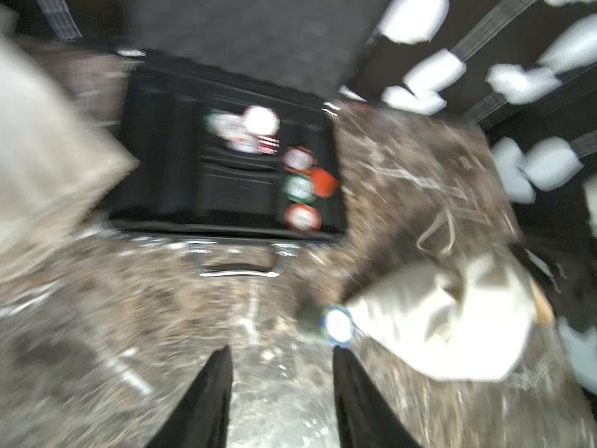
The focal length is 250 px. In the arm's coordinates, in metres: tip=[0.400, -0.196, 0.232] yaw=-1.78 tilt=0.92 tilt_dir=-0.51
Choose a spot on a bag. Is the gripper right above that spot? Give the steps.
Bag: at (452, 322)
Spot straight below the gripper: (212, 338)
Gap right in the image ≈ 0.245 m
Gap up in the image ≈ 0.015 m
Image right, in the arm's axes = (cos(yaw), sin(yaw)) = (cos(-1.78), sin(-1.78)) = (-0.208, -0.978)
Image up, in the arm's axes = (-sin(yaw), cos(yaw)) = (0.978, -0.208)
Move = gap right · image right + gap up · image up = 0.245 · (-0.208, -0.978) + 0.015 · (0.978, -0.208) = (-0.036, -0.243) m
Goal = tip + move = (0.400, -0.196) + (-0.036, -0.243) = (0.364, -0.439) m
Length of the move = √((-0.036)² + (-0.243)²) = 0.246 m
Lined up (within 0.02 m)? 0.246 ≥ 0.02, so no
